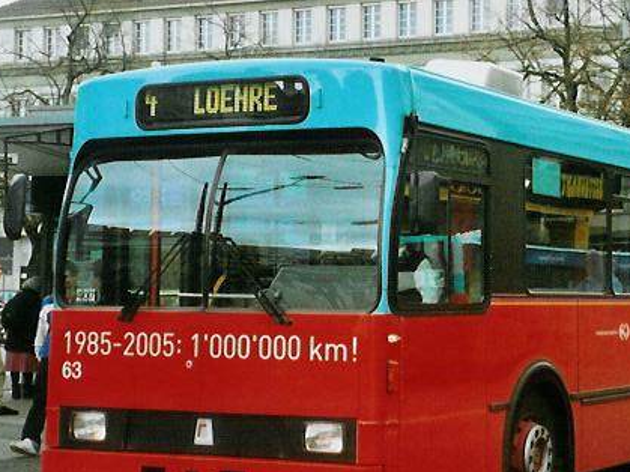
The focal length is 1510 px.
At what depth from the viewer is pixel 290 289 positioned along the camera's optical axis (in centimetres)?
879

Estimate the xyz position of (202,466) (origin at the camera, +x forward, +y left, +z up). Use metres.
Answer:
(8.88, 0.65, -1.34)

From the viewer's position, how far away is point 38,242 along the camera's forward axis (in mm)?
28973

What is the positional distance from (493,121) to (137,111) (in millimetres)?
2317

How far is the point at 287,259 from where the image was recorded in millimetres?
8816

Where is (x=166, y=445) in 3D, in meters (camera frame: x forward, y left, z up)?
(9.04, 0.87, -1.24)

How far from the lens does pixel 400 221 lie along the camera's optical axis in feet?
28.5

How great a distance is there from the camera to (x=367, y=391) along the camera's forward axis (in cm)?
854

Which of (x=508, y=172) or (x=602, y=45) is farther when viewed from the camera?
(x=602, y=45)

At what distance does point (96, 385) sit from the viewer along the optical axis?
9334 millimetres

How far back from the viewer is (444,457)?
903 cm

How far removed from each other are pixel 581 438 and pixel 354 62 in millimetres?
3610

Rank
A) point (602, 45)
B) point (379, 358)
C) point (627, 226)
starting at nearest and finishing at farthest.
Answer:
point (379, 358), point (627, 226), point (602, 45)

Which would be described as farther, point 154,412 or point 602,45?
point 602,45

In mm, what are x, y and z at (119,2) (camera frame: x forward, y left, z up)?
(58432, 7446, 8939)

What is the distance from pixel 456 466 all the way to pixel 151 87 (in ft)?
9.87

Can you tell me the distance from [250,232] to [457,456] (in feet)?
6.10

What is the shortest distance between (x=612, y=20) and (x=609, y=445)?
81.5 feet

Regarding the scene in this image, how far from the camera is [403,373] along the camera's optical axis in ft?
28.4

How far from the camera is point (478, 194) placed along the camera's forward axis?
963cm

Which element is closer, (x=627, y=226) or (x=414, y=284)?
(x=414, y=284)

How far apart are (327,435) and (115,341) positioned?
1.53 metres

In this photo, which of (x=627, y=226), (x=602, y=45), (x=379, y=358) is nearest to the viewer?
(x=379, y=358)
